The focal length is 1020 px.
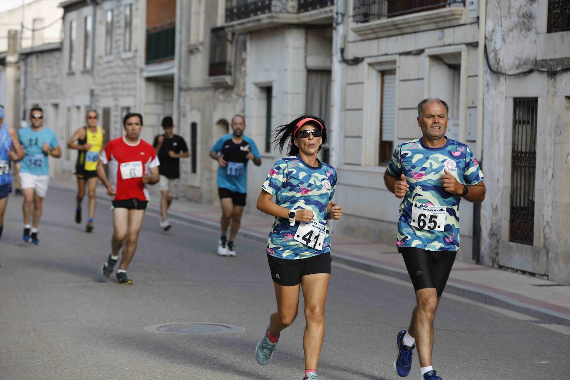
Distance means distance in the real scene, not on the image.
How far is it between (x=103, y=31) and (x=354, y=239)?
21.6 meters

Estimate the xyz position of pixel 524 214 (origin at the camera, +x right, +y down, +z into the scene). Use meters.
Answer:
(3.06, 0.31, 12.98)

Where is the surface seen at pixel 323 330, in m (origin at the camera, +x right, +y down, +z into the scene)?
(0.24, 0.85, 6.20)

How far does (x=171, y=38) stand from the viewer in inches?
1173

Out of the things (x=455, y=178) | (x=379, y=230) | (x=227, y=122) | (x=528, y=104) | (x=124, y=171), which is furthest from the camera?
(x=227, y=122)

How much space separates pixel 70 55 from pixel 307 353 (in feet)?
119

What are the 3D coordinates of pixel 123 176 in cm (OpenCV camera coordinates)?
(-171, -14, 1078)

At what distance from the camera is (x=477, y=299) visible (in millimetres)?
10812

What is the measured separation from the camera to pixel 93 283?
35.7ft

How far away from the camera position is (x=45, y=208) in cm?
2239

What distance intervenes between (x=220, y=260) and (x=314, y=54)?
921 cm

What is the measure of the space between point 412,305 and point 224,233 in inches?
181

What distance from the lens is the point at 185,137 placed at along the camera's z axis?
28312mm

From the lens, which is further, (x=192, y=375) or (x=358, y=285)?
(x=358, y=285)

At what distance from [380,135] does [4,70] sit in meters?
35.7

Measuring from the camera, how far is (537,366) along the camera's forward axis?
7305mm

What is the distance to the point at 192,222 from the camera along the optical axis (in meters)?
20.8

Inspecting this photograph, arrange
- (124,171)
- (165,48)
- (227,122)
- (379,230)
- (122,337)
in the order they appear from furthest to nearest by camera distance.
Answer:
(165,48), (227,122), (379,230), (124,171), (122,337)

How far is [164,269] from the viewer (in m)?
12.4

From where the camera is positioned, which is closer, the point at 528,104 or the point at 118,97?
the point at 528,104

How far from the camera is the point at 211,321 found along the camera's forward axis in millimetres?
8750

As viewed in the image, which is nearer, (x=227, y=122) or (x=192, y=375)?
(x=192, y=375)

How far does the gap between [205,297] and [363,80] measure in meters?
8.33
